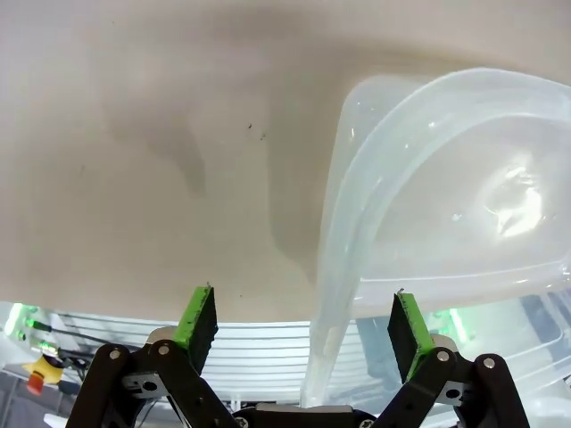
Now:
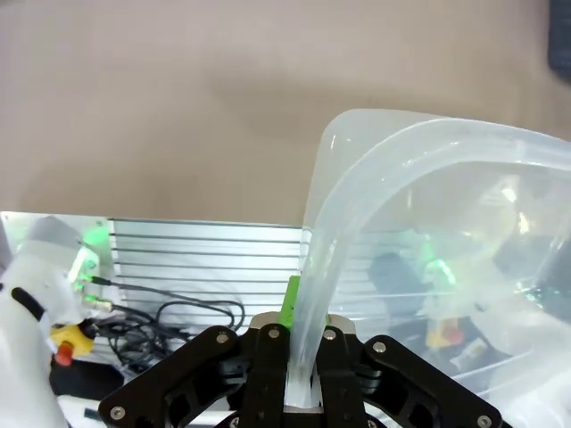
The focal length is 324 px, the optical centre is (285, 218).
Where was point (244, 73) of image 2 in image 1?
[23, 126]
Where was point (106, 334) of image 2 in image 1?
[70, 366]
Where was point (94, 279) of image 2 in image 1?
[35, 324]
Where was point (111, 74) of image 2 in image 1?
out of view
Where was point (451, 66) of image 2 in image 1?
[452, 24]
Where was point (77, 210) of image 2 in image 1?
out of view
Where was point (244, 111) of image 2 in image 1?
[45, 184]
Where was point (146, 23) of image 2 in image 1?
out of view
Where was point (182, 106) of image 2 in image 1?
out of view
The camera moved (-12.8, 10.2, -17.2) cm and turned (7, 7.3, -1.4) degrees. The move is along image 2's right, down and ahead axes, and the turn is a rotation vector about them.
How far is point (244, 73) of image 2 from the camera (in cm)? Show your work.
Same point in image 1: (23, 126)
Lens distortion: too large to triangulate
Depth ~ 29.7 cm
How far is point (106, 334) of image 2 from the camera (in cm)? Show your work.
Same point in image 1: (70, 366)
Lens distortion: too large to triangulate
Depth ~ 58.2 cm
